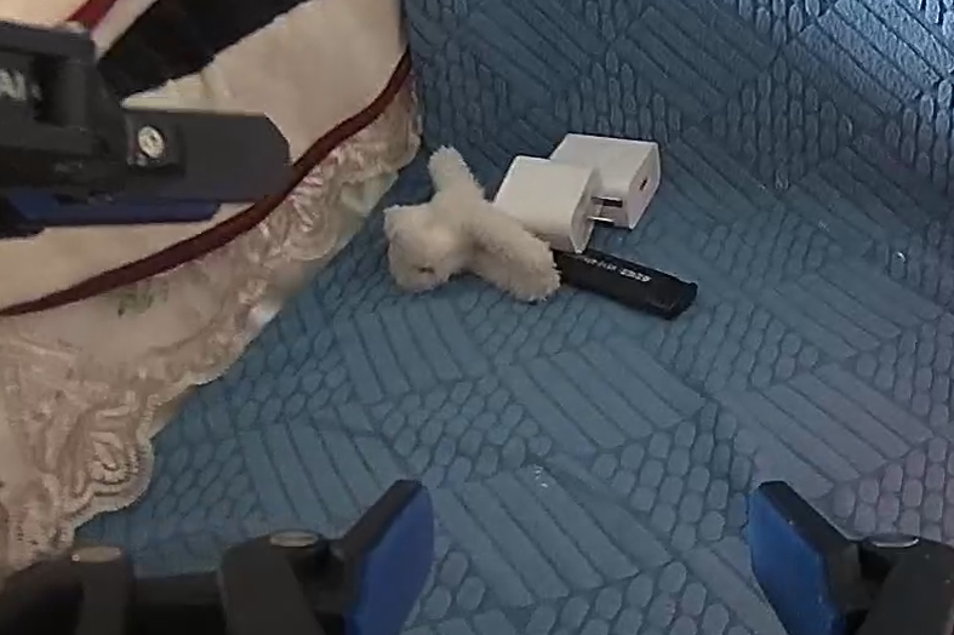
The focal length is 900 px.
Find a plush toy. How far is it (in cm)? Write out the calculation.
Position in the image: (461, 230)
Opposite edges: (427, 290), (503, 212)
Size in the image = √((503 − 427)² + (290 − 212)²) = 109 px
Physical size ≈ 5.5 cm
Distance from the camera = focal length × physical size ÷ size in the image = 900 × 5.5 ÷ 109 = 45.4 cm
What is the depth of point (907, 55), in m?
0.399
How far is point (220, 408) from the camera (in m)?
0.383
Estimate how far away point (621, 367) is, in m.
0.389
